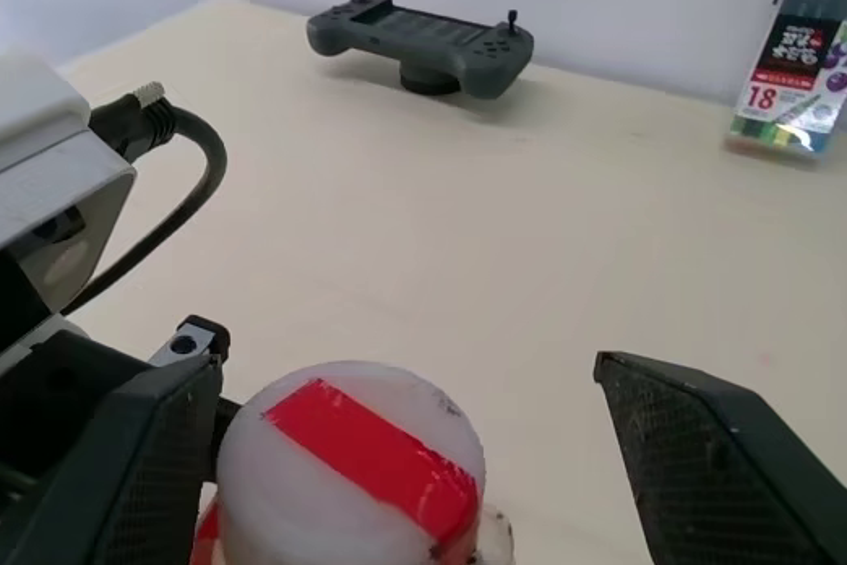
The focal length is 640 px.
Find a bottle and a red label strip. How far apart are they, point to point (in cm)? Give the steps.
Bottle: pixel (351, 557), depth ≈ 8.6 cm
Red label strip: pixel (326, 421), depth ≈ 9.7 cm
Gap across the image ≈ 1.7 cm
Depth gap = 9.7 - 8.6 = 1.1 cm
Distance = √(gap across the image² + depth gap²) = √(1.7² + 1.1²) = 2.0 cm
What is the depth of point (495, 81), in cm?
53.4
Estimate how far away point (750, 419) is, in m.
0.072
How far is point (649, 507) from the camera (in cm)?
8.7
